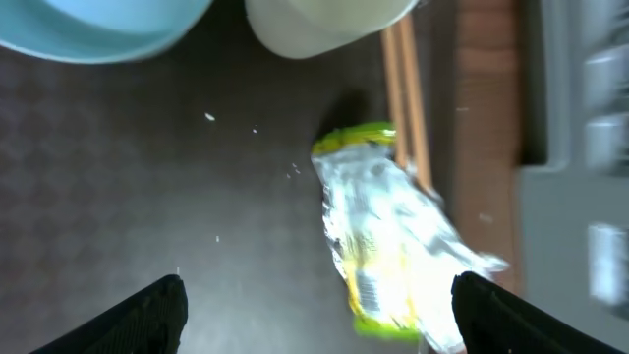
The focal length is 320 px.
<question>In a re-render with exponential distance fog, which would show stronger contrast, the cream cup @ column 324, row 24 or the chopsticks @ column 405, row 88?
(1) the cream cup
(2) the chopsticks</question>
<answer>(1) the cream cup</answer>
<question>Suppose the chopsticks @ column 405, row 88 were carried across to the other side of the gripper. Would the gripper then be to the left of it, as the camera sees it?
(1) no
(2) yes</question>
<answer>(1) no</answer>
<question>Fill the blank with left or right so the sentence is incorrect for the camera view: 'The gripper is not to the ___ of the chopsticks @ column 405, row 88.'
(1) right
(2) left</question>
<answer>(2) left</answer>
